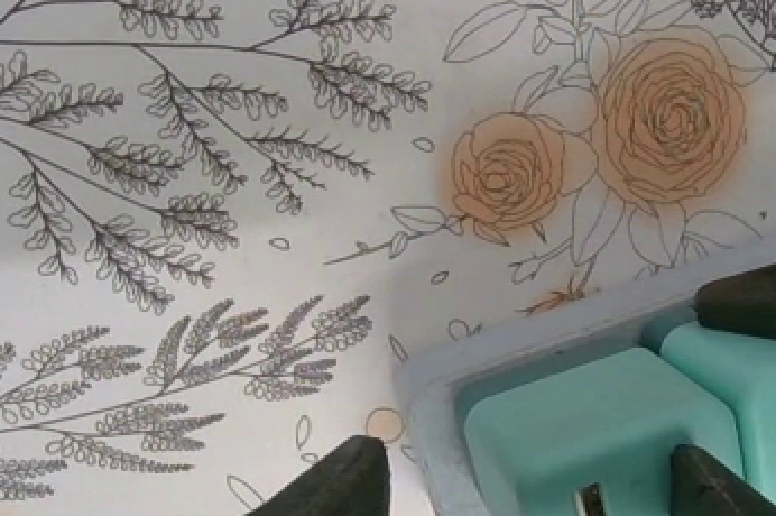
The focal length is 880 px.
- If the image is turned a quarter turn counterclockwise, does the teal plug at pixel (568, 449) end up higher or lower than the grey power strip at pixel (440, 387)?
- higher
- To touch the grey power strip at pixel (440, 387) and then the teal plug at pixel (568, 449), should the gripper travel to the left or right?
- right
